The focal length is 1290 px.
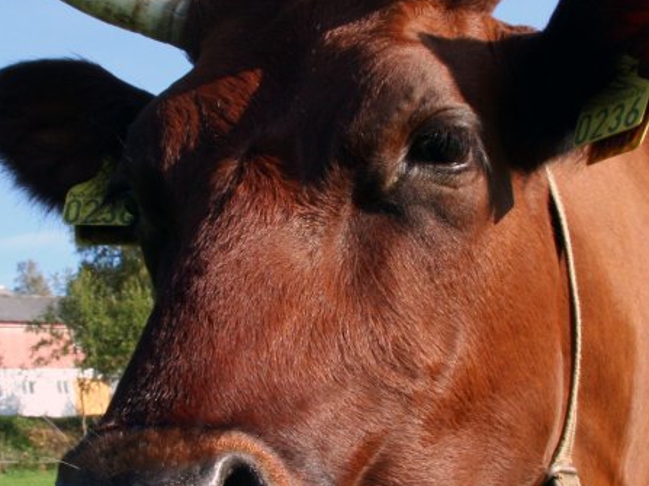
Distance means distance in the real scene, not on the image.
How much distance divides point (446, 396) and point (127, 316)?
52951 mm

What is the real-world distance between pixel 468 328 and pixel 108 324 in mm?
53111

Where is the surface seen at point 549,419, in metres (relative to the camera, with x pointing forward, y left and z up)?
(2.57, -0.44, -0.35)

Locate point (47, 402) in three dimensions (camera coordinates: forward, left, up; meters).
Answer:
(66.00, 14.39, -8.28)

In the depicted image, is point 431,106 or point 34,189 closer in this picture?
point 431,106

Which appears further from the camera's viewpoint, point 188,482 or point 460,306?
point 460,306

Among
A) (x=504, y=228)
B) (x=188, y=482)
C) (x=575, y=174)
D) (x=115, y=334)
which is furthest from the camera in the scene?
(x=115, y=334)

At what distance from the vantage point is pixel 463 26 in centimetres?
276

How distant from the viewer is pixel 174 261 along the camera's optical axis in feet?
7.73

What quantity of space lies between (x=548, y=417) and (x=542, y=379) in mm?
79

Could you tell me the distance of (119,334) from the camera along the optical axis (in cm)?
5412

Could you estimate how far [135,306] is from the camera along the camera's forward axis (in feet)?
181

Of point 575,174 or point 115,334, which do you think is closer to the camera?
point 575,174

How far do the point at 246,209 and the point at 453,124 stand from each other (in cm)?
46

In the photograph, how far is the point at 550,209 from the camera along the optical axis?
284 cm

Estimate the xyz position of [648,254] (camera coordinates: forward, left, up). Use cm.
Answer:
(334, -82, -3)

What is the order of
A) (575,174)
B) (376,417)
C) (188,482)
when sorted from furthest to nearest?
1. (575,174)
2. (376,417)
3. (188,482)

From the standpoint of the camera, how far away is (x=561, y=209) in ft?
9.23

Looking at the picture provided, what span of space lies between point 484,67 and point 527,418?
2.37ft

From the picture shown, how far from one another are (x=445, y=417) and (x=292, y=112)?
628 mm

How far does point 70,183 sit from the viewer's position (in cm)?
385

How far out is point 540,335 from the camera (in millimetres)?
2572

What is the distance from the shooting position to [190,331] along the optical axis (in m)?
2.10
